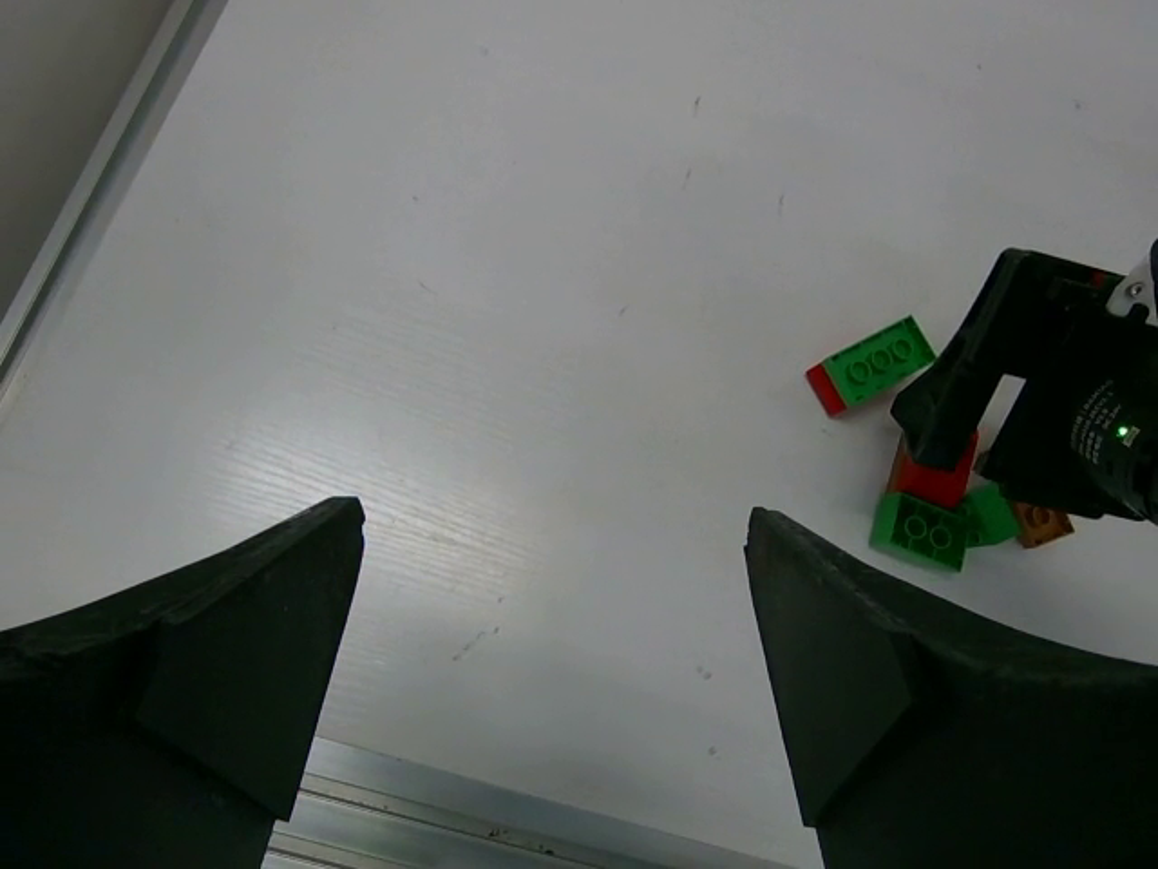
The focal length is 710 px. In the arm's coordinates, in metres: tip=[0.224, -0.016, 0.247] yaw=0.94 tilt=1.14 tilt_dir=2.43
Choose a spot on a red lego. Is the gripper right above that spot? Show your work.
Red lego: pixel (818, 379)
Spot straight below the gripper: (490, 582)
Offset right in the picture: about 0.189 m
Offset up in the picture: about 0.122 m
Picture right, in the arm's axes = (cos(yaw), sin(yaw)) = (cos(0.94), sin(0.94)) = (0.590, 0.808)
Picture up, in the arm's axes = (-sin(yaw), cos(yaw)) = (-0.808, 0.590)
Move = offset right * picture right + offset up * picture up = 0.189 * (0.590, 0.808) + 0.122 * (-0.808, 0.590) = (0.013, 0.225) m
Target = tip + move = (0.224, -0.016) + (0.013, 0.225) = (0.237, 0.209) m
Length of the move = sqrt(0.013^2 + 0.225^2) = 0.225 m
Lined up (within 0.02 m)? 0.225 >= 0.02, so no
